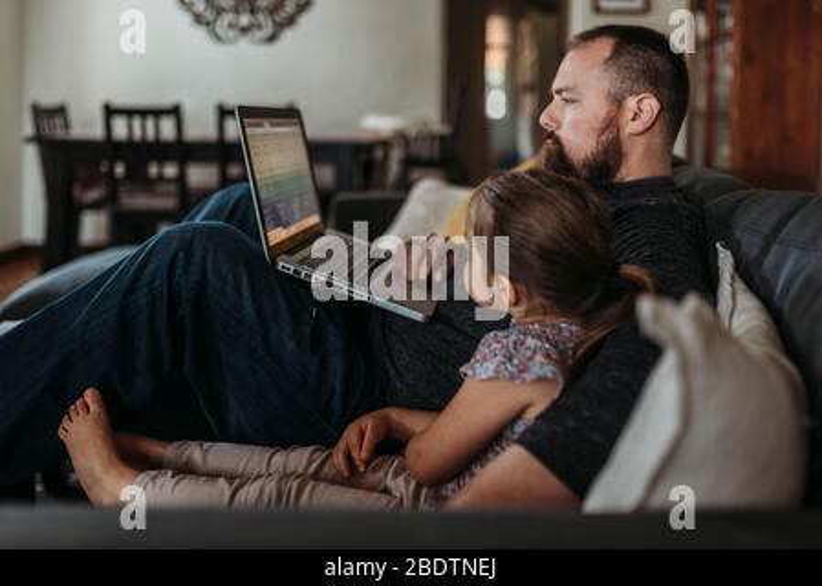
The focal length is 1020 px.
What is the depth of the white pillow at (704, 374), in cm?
72.7
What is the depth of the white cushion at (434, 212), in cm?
292.4
